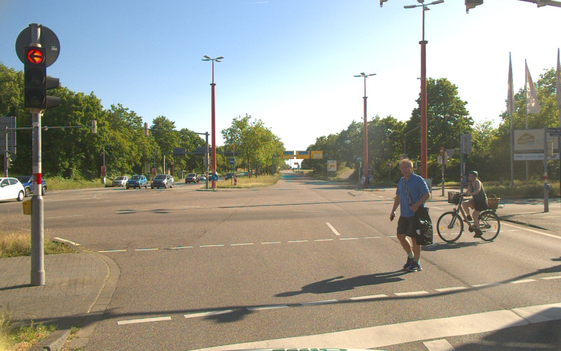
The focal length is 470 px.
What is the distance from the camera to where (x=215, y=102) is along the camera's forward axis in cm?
4797

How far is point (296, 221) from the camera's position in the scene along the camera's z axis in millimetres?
15678

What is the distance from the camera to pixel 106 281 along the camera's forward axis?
7.00 metres

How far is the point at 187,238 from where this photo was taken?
11455mm

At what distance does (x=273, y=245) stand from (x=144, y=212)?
9.62 meters

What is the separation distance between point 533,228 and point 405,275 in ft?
28.6

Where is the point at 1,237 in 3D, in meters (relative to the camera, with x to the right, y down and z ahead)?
(-5.73, 1.25, 9.54)

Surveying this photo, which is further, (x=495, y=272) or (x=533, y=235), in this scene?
(x=533, y=235)

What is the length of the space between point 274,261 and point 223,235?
3.68m

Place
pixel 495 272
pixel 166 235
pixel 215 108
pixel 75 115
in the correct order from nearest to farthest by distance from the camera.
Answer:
pixel 495 272 → pixel 166 235 → pixel 215 108 → pixel 75 115

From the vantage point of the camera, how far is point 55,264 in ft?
27.3

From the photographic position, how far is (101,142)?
233 ft

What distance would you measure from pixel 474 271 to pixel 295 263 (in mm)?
2983

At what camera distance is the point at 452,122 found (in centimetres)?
6810

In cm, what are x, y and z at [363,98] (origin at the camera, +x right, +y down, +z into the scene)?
(916, -823, 5502)

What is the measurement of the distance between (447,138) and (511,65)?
31483 millimetres

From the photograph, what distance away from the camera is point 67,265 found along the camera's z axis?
819cm

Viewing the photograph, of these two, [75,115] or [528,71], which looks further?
[75,115]

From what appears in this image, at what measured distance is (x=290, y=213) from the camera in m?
18.5

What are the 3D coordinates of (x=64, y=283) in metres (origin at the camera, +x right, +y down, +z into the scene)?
(-3.19, 1.53, 6.81)

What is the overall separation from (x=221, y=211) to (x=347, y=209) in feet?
18.2

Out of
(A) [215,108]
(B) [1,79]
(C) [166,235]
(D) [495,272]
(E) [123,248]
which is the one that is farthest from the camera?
(B) [1,79]

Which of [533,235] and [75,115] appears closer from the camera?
[533,235]
